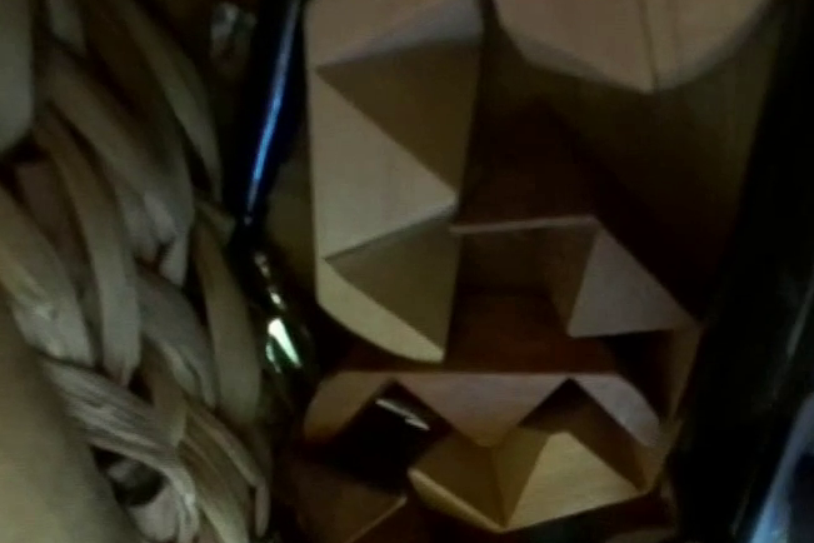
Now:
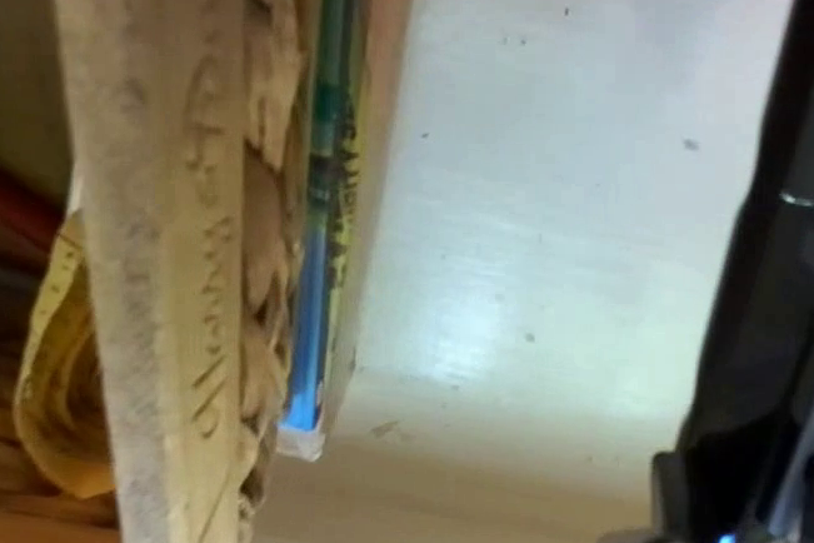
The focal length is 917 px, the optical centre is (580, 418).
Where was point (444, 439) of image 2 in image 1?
out of view
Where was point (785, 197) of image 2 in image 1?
moved
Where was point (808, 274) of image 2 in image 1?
moved
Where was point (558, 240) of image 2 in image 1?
out of view
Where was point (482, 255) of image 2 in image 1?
out of view
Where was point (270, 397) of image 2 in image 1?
out of view
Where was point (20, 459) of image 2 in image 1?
out of view
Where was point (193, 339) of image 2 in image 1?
out of view
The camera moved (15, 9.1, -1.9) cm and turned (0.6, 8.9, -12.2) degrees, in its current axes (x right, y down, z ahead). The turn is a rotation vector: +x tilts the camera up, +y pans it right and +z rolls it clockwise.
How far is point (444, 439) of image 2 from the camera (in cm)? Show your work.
In image 1: out of view, so can't triangulate
Depth ~ 43.1 cm
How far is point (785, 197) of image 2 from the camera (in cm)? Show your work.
In image 1: it moved, so can't triangulate
Depth ~ 12.9 cm
